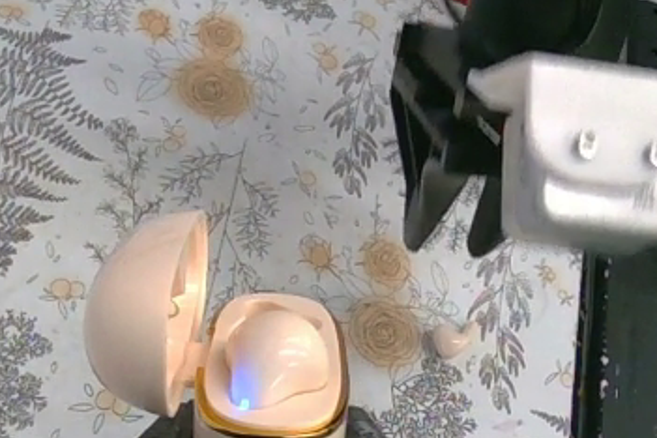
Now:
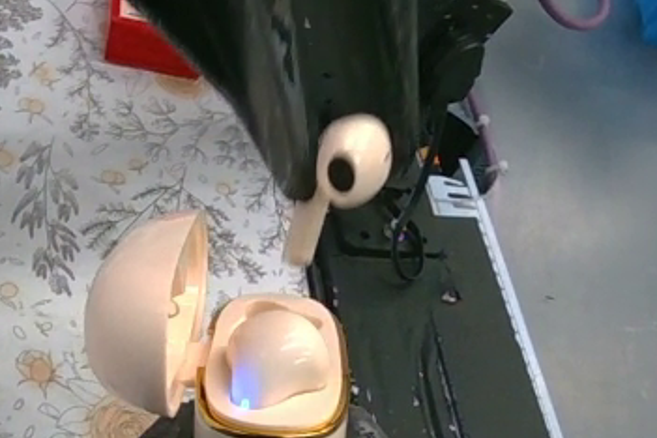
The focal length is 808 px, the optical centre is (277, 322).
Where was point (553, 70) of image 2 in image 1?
out of view
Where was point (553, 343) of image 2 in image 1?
out of view
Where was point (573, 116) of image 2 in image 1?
out of view
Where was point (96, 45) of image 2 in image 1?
out of view
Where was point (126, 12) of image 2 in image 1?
out of view
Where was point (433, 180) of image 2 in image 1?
out of view
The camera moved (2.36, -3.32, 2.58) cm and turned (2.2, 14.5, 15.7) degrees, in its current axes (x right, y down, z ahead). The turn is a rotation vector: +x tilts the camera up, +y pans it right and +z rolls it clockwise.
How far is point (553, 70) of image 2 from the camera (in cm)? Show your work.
Same point in image 1: out of view, so can't triangulate
Depth by eye ~ 68.0 cm
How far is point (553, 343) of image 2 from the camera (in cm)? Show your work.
Same point in image 1: out of view, so can't triangulate
Depth by eye ~ 51.0 cm
